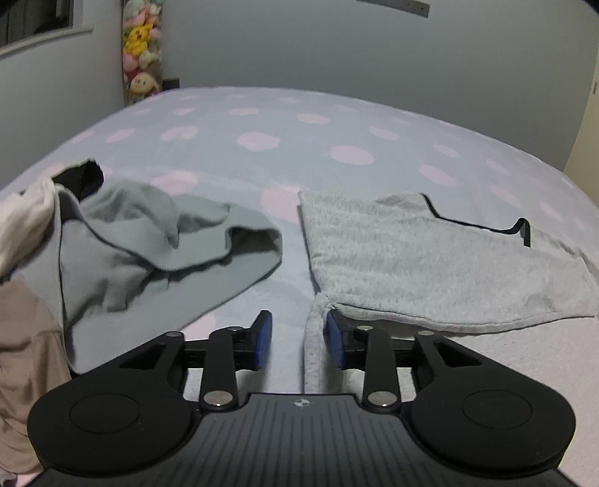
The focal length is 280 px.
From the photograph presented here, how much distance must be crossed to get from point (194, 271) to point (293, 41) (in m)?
1.42

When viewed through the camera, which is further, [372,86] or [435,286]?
[372,86]

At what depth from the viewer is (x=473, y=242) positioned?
249mm

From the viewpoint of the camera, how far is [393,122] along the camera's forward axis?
57.6 centimetres

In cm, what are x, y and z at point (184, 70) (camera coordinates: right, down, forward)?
(-72.5, -109.7, 132.7)

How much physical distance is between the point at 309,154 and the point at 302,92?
482 millimetres

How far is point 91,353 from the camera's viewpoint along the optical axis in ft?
0.40

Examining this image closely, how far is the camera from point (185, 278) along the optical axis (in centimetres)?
19.0

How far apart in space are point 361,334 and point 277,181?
235 millimetres

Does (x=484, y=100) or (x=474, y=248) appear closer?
(x=474, y=248)

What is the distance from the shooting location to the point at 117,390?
53 mm

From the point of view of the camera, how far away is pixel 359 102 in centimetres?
69.4

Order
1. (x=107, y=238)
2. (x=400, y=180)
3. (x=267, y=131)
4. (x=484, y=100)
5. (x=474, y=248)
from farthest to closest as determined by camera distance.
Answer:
(x=484, y=100), (x=267, y=131), (x=400, y=180), (x=474, y=248), (x=107, y=238)

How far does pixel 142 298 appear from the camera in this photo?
0.561 ft

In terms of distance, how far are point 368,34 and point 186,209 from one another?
136.4 cm

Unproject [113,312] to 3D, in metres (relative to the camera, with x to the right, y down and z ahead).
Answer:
(-0.126, 0.042, 0.151)

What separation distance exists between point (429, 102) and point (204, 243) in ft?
4.67

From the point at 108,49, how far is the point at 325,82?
4.390ft

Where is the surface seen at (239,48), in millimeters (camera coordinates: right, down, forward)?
(-345, -1096, 1190)

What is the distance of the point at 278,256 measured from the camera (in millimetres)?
212

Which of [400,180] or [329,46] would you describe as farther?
[329,46]

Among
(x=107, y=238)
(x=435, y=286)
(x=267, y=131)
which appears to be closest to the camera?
(x=107, y=238)

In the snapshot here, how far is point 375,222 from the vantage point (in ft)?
0.82
